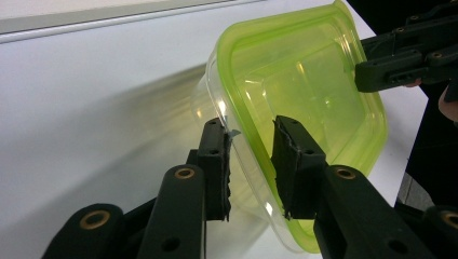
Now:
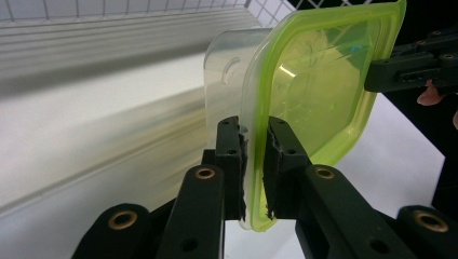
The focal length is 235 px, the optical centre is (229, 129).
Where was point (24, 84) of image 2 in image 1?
out of view
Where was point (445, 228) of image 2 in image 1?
on the gripper
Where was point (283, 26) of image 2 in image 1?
moved
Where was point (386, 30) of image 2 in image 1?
moved
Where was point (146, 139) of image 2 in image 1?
[62, 10]
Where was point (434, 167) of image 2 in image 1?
[419, 108]
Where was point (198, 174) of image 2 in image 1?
on the gripper
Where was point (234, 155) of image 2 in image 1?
on the gripper
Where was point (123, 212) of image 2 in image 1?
on the gripper
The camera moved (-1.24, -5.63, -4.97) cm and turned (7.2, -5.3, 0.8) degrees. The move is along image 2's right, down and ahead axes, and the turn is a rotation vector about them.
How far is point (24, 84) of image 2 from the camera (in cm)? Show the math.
Same point in image 1: out of view, so can't triangulate
Depth ≈ 17.7 cm
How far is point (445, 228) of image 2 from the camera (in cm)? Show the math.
Same point in image 1: it moves with the camera, so can't triangulate
Depth ≈ 5.4 cm
